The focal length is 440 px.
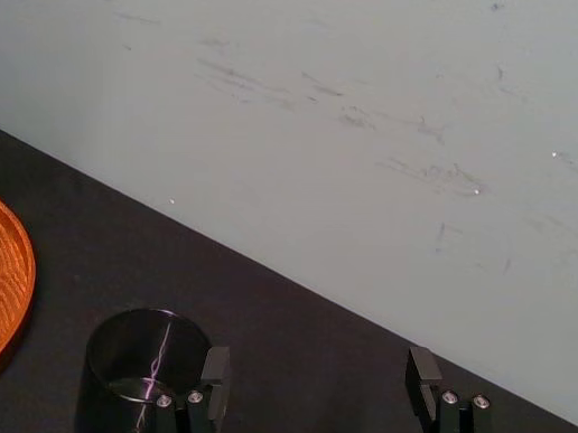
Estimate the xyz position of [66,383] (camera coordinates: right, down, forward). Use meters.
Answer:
(-0.133, 0.100, 0.265)

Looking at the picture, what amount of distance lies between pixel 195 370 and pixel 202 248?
190 mm

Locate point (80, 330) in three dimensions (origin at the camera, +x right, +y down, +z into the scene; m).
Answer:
(-0.143, 0.078, 0.303)

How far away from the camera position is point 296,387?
1.058ft

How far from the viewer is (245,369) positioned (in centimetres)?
32.2

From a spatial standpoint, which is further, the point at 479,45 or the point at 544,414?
the point at 544,414

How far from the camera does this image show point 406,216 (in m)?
0.40

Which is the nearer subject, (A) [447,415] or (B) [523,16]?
(A) [447,415]

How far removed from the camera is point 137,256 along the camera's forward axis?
39.5 cm

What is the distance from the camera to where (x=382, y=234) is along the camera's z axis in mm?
408

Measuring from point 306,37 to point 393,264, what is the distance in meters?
0.22

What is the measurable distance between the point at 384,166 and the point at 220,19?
0.19 metres

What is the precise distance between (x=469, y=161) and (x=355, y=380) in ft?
0.67

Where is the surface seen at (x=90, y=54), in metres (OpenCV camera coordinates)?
(-0.198, -0.162, 0.448)

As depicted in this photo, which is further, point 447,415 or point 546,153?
point 546,153

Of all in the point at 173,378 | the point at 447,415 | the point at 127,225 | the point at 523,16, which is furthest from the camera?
the point at 127,225

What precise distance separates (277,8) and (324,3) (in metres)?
0.04

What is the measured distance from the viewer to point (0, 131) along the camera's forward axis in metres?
0.51

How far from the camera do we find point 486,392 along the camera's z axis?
1.306 feet

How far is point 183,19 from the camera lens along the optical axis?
405 mm

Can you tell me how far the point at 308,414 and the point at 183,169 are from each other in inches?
10.61

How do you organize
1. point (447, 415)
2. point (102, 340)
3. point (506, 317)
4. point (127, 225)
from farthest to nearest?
point (127, 225)
point (506, 317)
point (102, 340)
point (447, 415)

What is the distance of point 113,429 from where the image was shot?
215 millimetres
